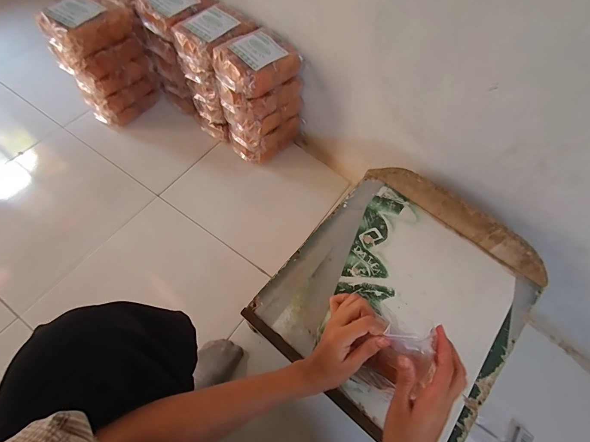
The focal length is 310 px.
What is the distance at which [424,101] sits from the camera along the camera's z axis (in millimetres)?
567

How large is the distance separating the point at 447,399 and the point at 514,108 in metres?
0.43

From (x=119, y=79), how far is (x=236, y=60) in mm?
392

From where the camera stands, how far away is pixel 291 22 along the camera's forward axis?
0.69 m

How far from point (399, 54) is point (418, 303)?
17.75 inches

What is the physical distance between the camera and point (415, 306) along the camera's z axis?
0.55m

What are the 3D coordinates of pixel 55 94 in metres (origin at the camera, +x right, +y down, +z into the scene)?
(-0.963, -0.509, 1.265)

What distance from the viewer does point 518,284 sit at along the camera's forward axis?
567 mm

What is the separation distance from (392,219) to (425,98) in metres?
0.23

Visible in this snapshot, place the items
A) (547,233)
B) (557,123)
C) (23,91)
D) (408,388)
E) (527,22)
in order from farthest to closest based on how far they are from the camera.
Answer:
(23,91)
(547,233)
(557,123)
(527,22)
(408,388)

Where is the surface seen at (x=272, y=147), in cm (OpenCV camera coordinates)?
(-6.2, -20.8, 87.6)

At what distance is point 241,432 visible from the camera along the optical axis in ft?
1.91

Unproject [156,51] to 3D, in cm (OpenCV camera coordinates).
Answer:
(-37.8, -46.1, 85.5)

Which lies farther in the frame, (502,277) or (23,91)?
(23,91)

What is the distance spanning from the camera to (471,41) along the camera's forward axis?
452 millimetres

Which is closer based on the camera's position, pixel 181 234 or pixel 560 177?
pixel 560 177

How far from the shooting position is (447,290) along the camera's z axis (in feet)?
1.84

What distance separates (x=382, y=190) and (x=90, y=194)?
0.92 meters

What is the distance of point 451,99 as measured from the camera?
20.69 inches

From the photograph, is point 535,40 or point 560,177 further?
point 560,177

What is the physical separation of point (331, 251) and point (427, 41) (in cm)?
39.1

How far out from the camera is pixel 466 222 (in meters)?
0.58

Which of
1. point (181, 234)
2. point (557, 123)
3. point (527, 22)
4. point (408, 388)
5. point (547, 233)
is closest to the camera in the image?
point (408, 388)
